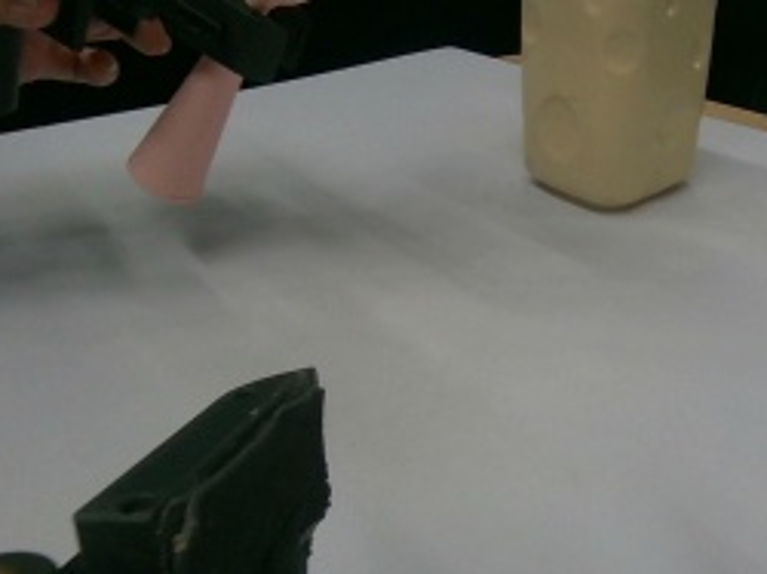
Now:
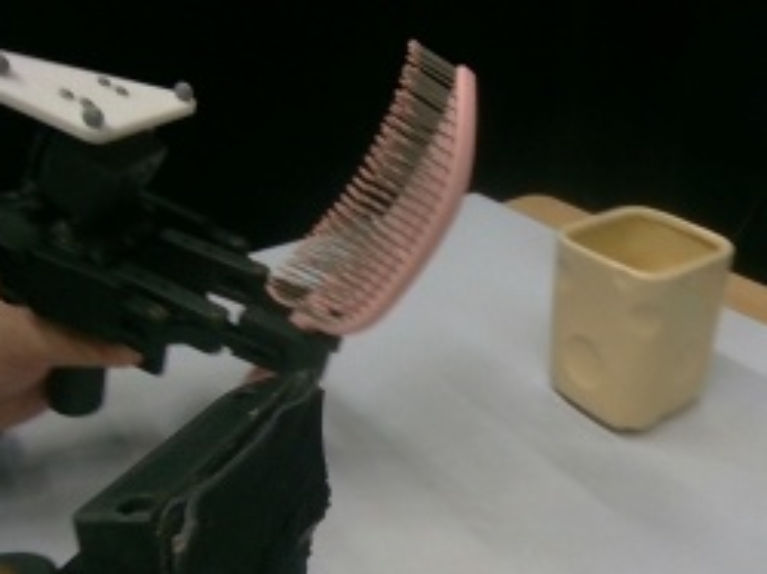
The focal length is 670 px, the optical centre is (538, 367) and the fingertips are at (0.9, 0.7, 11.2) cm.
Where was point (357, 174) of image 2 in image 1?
out of view
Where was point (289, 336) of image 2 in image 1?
[239, 10]
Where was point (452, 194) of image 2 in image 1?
out of view
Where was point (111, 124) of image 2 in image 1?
out of view
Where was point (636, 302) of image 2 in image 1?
[611, 29]
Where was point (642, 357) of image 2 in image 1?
[622, 100]
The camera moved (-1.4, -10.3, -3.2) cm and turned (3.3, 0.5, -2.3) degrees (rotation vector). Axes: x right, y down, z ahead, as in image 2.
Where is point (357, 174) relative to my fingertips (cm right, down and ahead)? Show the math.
Same point in image 1: out of view, so can't triangulate
Depth ≈ 27.4 cm
Right of the camera = (x - centre x) × depth / focal length = (357 - 538) × 27.4 / 670 = -7.4 cm
Down from the camera = (y - centre y) × depth / focal length = (174 - 367) × 27.4 / 670 = -7.9 cm
From the fingertips = (right, down, depth) - fingertips = (-7.4, -7.9, 27.4) - (0.9, 0.7, 11.2) = (-8.3, -8.6, 16.2) cm
Would closing now pinch that exact spot? no
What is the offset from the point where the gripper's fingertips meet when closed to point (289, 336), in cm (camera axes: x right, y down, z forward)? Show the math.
Same point in image 1: (239, 10)
Lens distortion: small
With the camera's turn undone = (239, 10) rotated by (-3.3, -0.5, 2.3) degrees = (254, 46)
Disparity in y = 46 - 336 = -290 px
Pixels from centre = 46 - 367 = -321 px
Depth = (focal length × move down - pixels from centre × move ahead) / disparity = (670 × (-10.3) - (-321) × (-3.2)) / (-290) = (-6901 - 1027.2) / (-290) = -7928.2 / (-290) = 27.3 cm
Right of the camera = (x - centre x) × depth / focal length = (289 - 538) × 27.3 / 670 = -10.1 cm
Down from the camera = (y - centre y) × depth / focal length = (336 - 367) × 27.3 / 670 = -1.3 cm
From the fingertips = (right, down, depth) - fingertips = (-10.1, -1.3, 27.3) - (0.9, 0.7, 11.2) = (-11.0, -2.0, 16.1) cm
Would closing now pinch that exact spot? no
